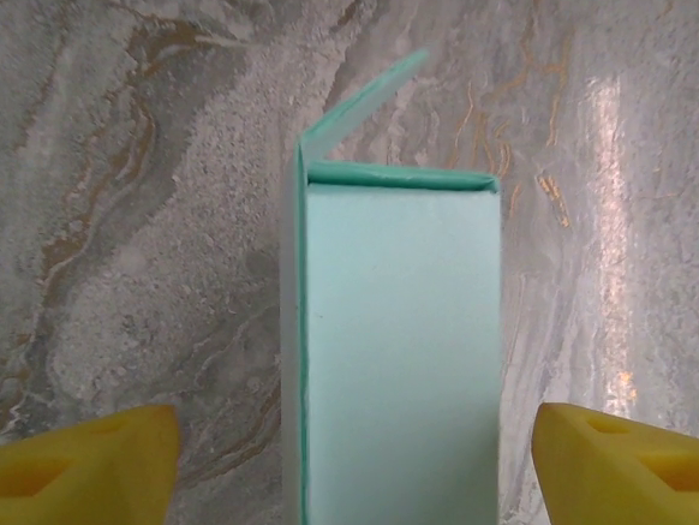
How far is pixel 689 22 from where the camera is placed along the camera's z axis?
185mm

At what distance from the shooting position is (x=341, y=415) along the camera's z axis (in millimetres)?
83

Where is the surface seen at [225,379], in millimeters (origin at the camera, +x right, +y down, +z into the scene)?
(-52, 49, 199)

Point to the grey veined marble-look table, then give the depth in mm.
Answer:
(137, 208), 198 mm

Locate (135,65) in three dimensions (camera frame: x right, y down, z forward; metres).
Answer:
(-0.091, -0.083, 0.196)

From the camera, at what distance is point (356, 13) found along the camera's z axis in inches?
7.53

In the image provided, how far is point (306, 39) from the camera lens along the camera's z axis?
0.193 metres

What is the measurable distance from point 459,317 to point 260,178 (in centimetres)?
13.0

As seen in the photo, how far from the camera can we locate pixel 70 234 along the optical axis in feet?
0.656

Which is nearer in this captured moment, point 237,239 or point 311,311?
point 311,311

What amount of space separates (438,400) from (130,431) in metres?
0.054

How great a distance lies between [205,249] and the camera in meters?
0.197

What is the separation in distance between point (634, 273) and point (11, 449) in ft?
0.674

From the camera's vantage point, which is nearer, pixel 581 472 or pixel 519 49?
pixel 581 472

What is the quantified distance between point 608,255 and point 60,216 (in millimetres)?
229

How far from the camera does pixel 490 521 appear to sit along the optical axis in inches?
3.50

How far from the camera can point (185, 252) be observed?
0.649 feet

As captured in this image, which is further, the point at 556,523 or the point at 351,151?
the point at 351,151
